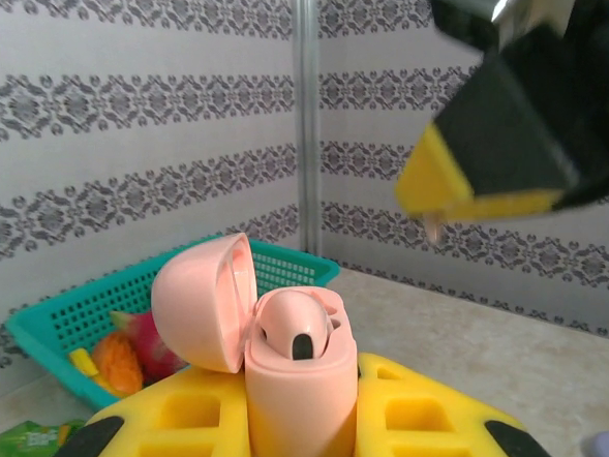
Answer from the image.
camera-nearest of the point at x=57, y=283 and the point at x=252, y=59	point at x=57, y=283
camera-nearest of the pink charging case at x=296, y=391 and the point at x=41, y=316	pink charging case at x=296, y=391
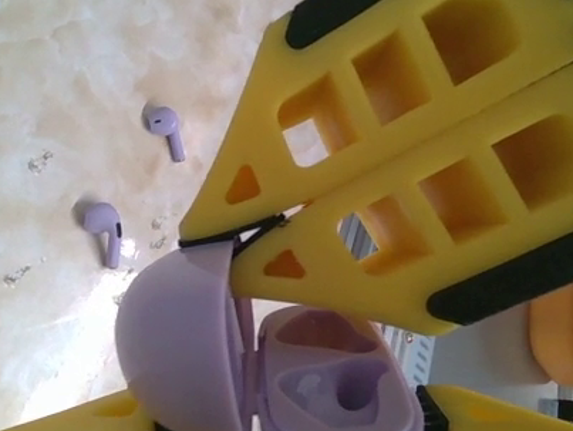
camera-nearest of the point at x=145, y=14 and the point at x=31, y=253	point at x=31, y=253
